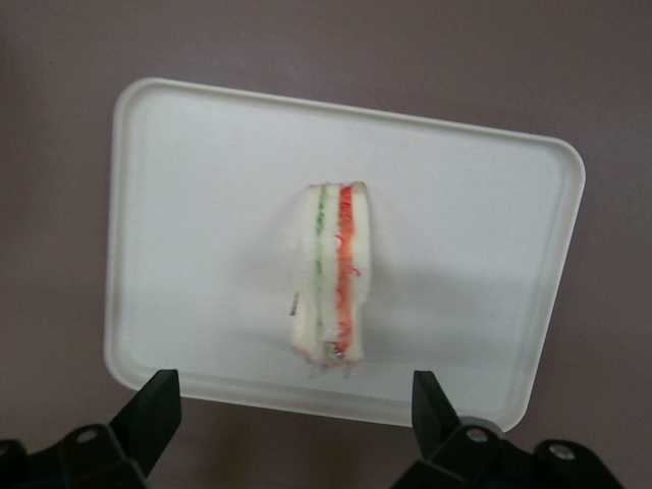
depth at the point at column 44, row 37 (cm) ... 30.8
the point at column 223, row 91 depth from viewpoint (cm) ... 31.1
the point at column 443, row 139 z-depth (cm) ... 32.0
